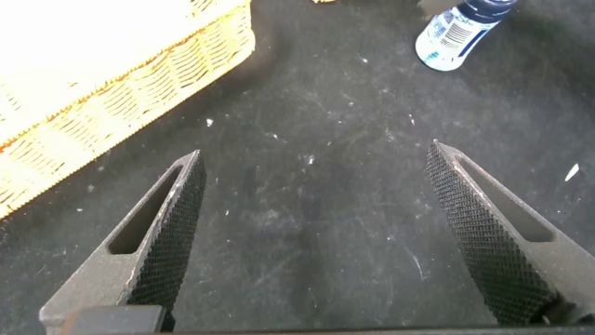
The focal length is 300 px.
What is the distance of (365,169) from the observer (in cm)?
24.8

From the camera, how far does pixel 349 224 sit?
9.07 inches

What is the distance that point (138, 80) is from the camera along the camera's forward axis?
20.7cm

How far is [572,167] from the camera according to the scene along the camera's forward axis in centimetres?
26.4

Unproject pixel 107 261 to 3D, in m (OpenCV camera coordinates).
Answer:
(-0.044, 0.023, 0.071)

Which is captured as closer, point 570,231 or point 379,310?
point 379,310

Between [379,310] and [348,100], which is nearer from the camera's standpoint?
[379,310]

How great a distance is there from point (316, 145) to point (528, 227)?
0.182 metres

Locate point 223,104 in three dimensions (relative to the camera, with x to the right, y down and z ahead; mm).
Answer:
(-59, -53, 260)

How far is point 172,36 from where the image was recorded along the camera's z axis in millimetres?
199

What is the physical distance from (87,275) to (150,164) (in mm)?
183

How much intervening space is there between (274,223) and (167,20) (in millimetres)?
158

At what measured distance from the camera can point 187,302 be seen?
0.203 meters

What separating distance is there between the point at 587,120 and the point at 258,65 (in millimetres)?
315

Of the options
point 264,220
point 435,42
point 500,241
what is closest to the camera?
point 500,241

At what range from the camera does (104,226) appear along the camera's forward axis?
217mm

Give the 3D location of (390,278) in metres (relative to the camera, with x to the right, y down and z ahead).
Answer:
(0.073, 0.082, 0.218)

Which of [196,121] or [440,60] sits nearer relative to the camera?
[196,121]

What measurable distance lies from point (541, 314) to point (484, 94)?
27.4 centimetres

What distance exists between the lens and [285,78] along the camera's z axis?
0.901 feet

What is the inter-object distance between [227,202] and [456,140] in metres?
0.205

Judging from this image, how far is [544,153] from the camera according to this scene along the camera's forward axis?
26.7cm

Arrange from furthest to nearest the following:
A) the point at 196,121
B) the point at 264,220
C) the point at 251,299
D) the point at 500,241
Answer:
the point at 196,121, the point at 264,220, the point at 251,299, the point at 500,241
